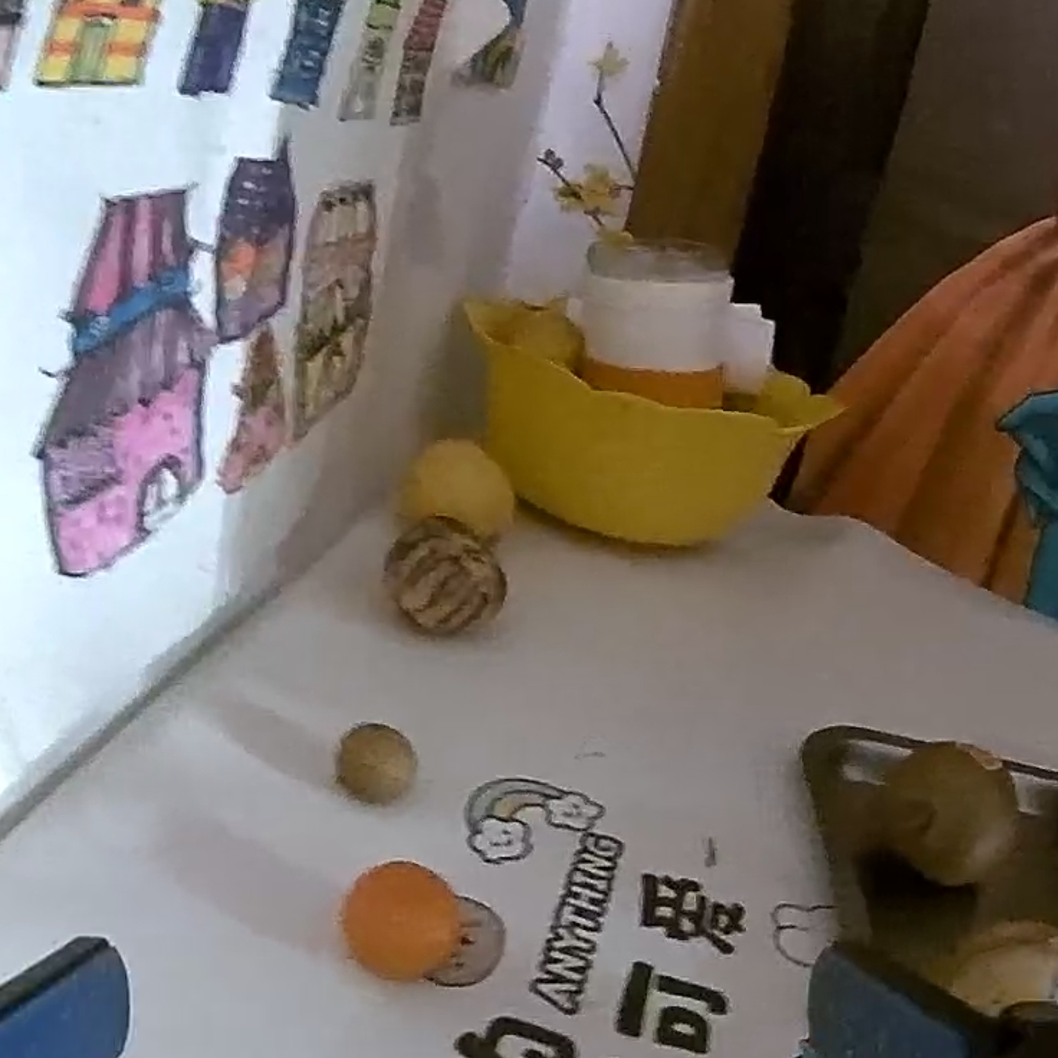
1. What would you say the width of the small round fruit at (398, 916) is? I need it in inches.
Roughly 1.3 inches.
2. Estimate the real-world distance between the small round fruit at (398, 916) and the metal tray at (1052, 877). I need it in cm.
Roughly 28.4 centimetres.
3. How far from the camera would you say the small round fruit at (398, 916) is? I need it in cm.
Roughly 28.6 centimetres.
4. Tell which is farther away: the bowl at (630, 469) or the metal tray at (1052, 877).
The bowl.
